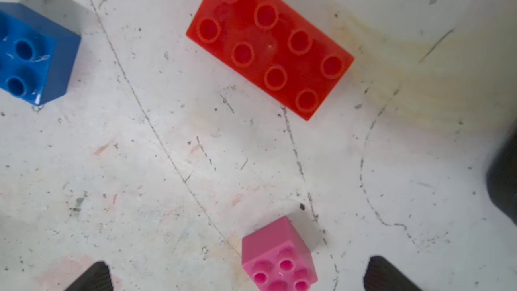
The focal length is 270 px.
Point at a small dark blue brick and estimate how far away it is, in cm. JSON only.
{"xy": [24, 52], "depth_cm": 11.1}
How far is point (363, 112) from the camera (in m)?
0.137
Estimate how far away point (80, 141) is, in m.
0.149
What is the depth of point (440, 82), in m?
0.131
